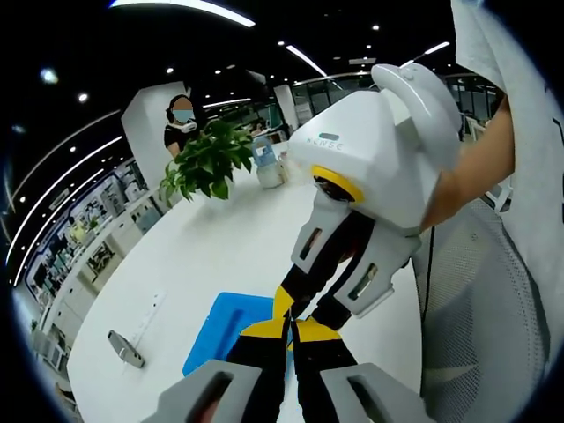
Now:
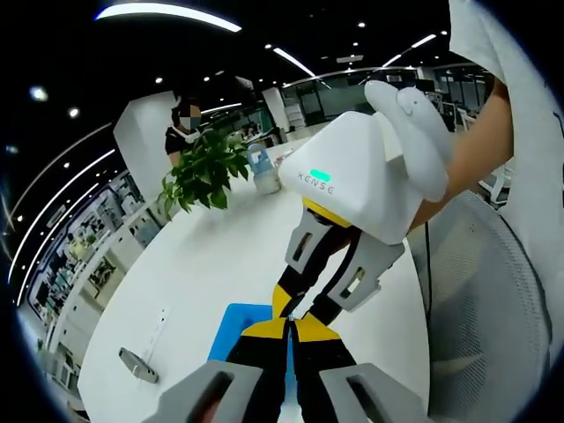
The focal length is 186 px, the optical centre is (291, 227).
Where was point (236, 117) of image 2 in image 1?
[245, 112]
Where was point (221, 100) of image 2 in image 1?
[231, 93]
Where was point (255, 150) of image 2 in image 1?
[260, 144]
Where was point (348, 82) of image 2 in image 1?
[359, 84]
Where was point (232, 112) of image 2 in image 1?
[241, 106]
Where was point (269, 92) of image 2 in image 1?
[280, 89]
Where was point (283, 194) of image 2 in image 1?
[286, 188]
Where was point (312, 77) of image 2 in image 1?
[323, 76]
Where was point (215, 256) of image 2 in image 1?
[212, 246]
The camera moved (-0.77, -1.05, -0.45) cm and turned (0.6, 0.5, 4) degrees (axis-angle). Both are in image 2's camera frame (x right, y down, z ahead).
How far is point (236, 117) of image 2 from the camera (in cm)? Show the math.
Same point in image 1: (245, 112)
Lens distortion: too large to triangulate
Depth ≈ 424.9 cm
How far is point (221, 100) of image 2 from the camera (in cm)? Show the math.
Same point in image 1: (231, 93)
Lens distortion: too large to triangulate
Depth ≈ 379.5 cm
